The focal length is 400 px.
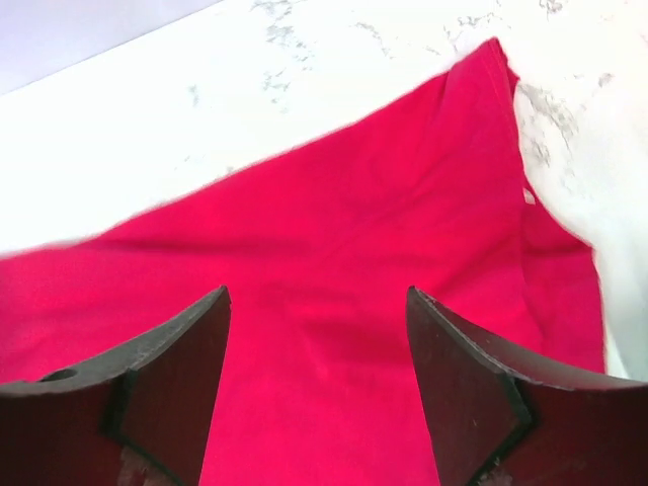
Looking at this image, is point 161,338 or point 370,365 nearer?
point 161,338

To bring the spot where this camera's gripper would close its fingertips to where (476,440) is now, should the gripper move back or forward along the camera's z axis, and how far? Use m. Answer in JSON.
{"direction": "back", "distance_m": 0.067}

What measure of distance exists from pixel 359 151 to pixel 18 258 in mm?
358

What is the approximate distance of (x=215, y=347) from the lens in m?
0.13

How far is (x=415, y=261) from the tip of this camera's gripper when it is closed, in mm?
181

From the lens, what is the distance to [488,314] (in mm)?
298

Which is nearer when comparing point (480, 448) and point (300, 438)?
point (480, 448)

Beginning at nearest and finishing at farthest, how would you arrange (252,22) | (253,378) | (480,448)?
(480,448), (253,378), (252,22)

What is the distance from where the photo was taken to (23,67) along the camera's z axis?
401mm

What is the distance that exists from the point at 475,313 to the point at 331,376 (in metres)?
0.12

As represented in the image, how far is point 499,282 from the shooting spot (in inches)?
11.66

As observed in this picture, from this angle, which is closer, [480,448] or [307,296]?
[480,448]

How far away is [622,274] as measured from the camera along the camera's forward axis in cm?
28.7

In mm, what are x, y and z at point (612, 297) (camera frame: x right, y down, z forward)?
(213, 39, 287)

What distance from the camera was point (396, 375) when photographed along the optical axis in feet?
1.01

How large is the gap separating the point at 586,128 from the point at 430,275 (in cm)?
16.6

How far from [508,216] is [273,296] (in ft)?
0.64

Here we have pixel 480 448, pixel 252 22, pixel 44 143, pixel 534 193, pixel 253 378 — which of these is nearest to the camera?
pixel 480 448

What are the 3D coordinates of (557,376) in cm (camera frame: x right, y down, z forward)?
(4.2, 2.4, 7.0)

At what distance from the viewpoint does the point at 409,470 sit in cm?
30.2

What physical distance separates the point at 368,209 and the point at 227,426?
0.711 ft

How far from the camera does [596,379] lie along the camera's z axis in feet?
0.23

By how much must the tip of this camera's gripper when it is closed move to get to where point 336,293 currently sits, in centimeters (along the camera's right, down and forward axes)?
(1.4, 1.9, 17.5)

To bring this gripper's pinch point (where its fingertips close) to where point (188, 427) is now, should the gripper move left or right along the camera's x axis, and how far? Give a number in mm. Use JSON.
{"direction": "left", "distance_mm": 33}

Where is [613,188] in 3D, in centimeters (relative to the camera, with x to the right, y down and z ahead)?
(21.9, -4.1, 29.4)

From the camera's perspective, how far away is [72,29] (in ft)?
1.22

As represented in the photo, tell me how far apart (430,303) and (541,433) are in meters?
0.07
